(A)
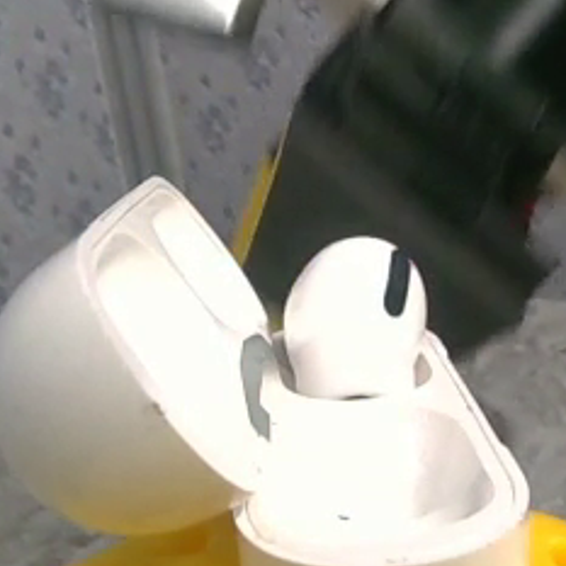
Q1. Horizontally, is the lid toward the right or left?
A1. left

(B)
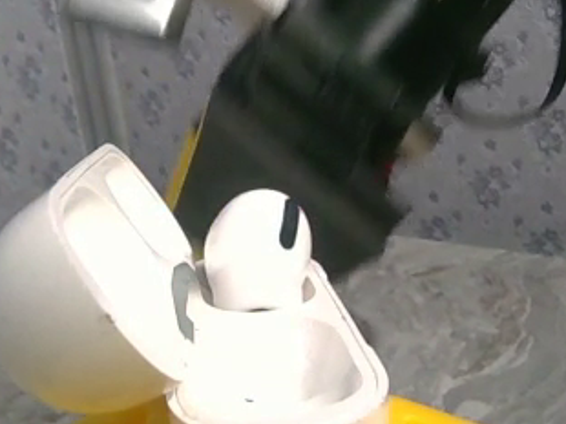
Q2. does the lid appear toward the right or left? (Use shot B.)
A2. left

